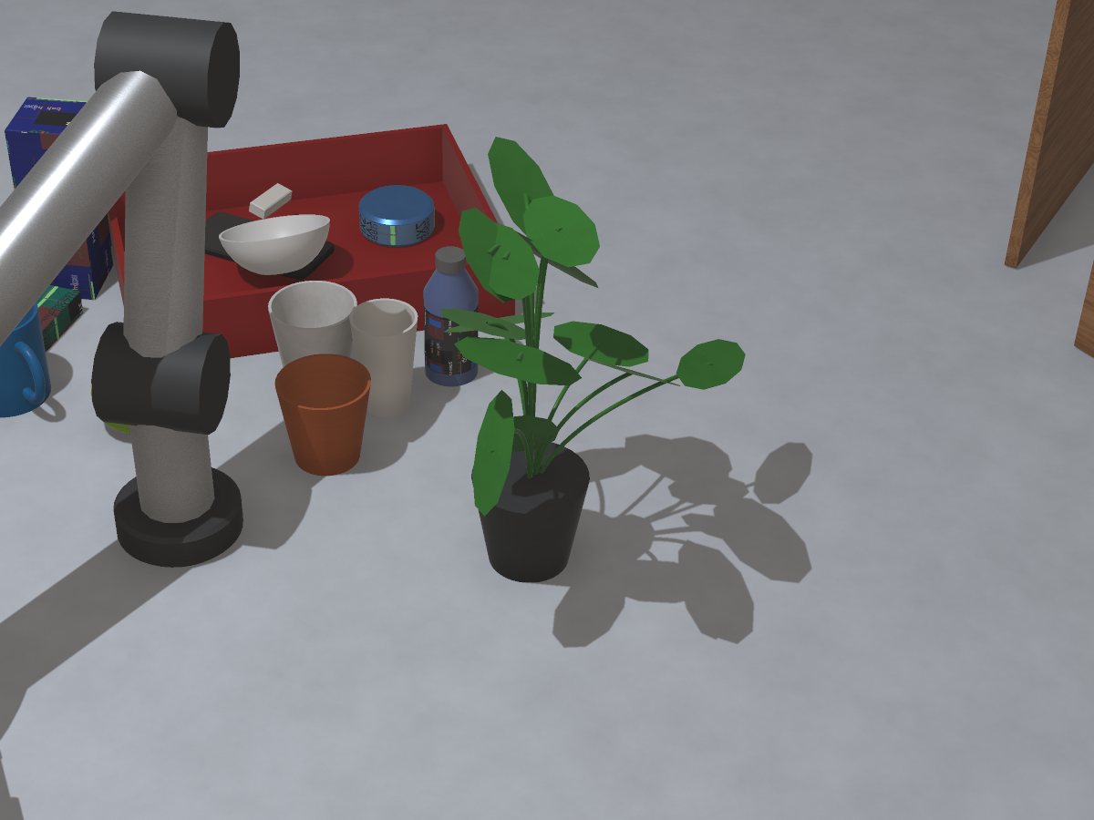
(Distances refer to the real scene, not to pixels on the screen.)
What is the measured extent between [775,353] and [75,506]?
2.394 feet

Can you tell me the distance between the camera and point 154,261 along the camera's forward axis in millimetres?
1577

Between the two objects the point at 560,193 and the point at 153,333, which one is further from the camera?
the point at 560,193

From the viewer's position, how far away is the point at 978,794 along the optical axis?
4.956 feet

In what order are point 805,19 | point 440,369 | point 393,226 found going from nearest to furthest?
point 440,369, point 393,226, point 805,19

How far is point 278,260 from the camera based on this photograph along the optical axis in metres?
2.01

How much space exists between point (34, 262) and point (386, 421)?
1.628 feet

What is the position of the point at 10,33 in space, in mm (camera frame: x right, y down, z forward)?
(-718, -505, 2543)

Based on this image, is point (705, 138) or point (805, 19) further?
point (805, 19)

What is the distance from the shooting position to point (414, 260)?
2112 millimetres

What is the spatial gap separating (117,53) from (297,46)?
3.376 ft

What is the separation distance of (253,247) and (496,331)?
53.4cm

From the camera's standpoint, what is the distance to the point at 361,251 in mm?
2125

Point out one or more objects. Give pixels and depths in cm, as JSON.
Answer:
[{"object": "can", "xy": [397, 216], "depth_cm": 211.9}, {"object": "cup", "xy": [386, 352], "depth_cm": 182.9}]

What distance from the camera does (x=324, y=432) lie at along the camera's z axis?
176.7cm

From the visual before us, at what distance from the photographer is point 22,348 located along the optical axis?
1820mm

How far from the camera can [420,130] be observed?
2.20 m

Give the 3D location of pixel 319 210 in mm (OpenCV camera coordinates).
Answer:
(-263, -231, 2193)
